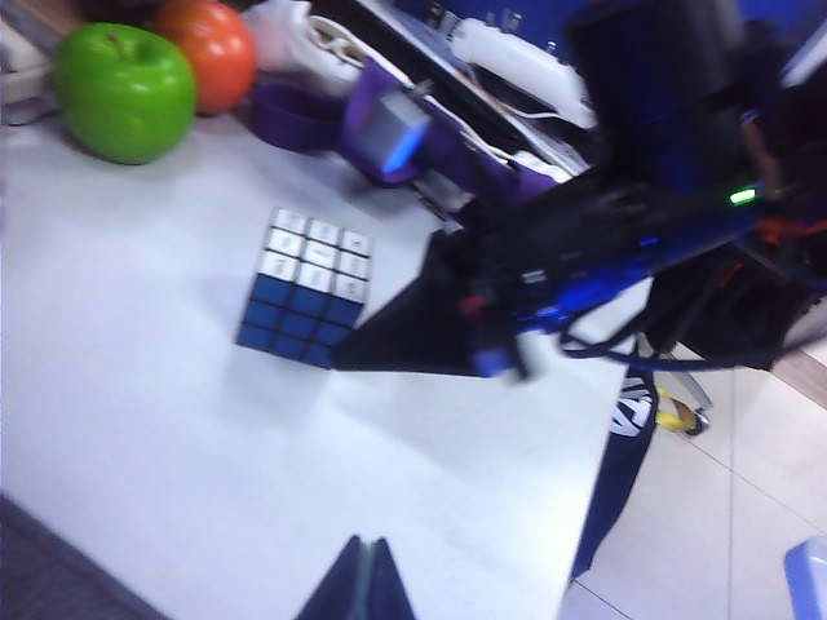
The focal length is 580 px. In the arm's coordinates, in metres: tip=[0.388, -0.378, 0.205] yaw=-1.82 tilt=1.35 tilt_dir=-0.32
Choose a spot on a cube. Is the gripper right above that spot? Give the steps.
Cube: pixel (308, 291)
Going straight down, the gripper lands: below the picture
Gap right in the picture ≈ -0.018 m
Gap up in the picture ≈ 0.175 m
Picture right, in the arm's axes = (cos(yaw), sin(yaw)) = (cos(-1.82), sin(-1.82)) = (-0.247, -0.969)
Picture up, in the arm's axes = (-sin(yaw), cos(yaw)) = (0.969, -0.247)
Move = gap right × picture right + gap up × picture up = -0.018 × (-0.247, -0.969) + 0.175 × (0.969, -0.247) = (0.174, -0.026) m
Goal = tip + move = (0.388, -0.378) + (0.174, -0.026) = (0.562, -0.404) m
Distance to move = √(0.174² + (-0.026)²) = 0.176 m
Lined up (within 0.02 m)? 0.176 ≥ 0.02, so no
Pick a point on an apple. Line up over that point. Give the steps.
Apple: pixel (124, 83)
Going straight down, the gripper lands: below the picture
Gap right in the picture ≈ -0.143 m
Gap up in the picture ≈ 0.282 m
Picture right, in the arm's axes = (cos(yaw), sin(yaw)) = (cos(-1.82), sin(-1.82)) = (-0.247, -0.969)
Picture up, in the arm's axes = (-sin(yaw), cos(yaw)) = (0.969, -0.247)
Move = gap right × picture right + gap up × picture up = -0.143 × (-0.247, -0.969) + 0.282 × (0.969, -0.247) = (0.309, 0.069) m
Goal = tip + move = (0.388, -0.378) + (0.309, 0.069) = (0.697, -0.309) m
Distance to move = √(0.309² + 0.069²) = 0.317 m
Lined up to begin with (within 0.02 m)? 0.317 ≥ 0.02, so no
